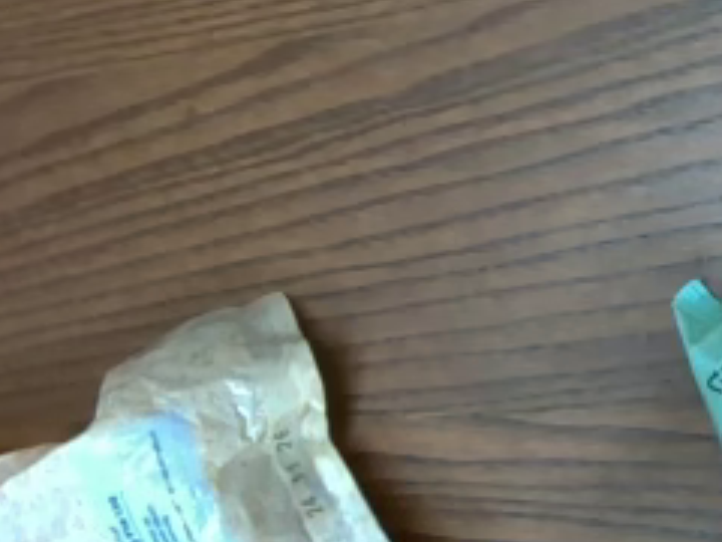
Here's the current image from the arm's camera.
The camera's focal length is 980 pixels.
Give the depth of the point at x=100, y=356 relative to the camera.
Around 34.8 cm.
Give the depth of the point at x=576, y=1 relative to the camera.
Around 27.1 cm.
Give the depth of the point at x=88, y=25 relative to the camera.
Around 34.8 cm.
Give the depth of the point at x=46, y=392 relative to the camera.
Around 35.8 cm.
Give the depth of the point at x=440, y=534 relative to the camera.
Around 29.4 cm.
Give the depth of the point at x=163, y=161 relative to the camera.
Around 33.5 cm.
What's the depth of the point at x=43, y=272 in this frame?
Around 35.8 cm.
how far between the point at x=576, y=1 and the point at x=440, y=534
Around 16.0 cm.
